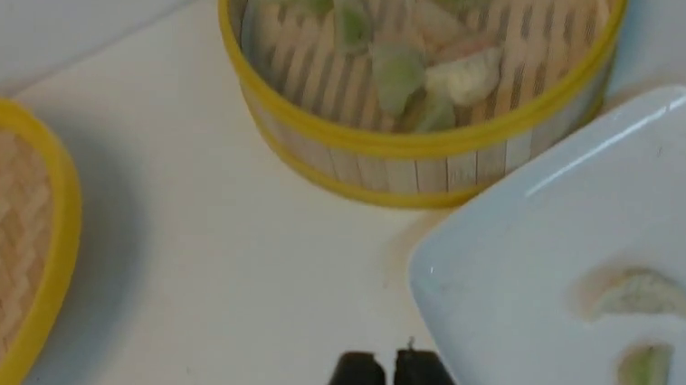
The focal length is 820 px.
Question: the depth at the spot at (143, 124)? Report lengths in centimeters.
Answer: ~58.5 cm

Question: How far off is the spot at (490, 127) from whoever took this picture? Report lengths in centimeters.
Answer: ~46.5 cm

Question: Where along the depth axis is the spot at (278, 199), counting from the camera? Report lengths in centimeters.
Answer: ~53.7 cm

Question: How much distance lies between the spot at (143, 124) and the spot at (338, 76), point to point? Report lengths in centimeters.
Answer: ~14.9 cm

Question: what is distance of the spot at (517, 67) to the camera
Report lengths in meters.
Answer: ~0.530 m

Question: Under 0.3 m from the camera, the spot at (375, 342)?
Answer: no

